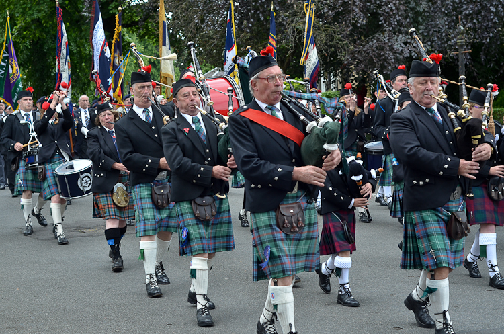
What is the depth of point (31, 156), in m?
18.00
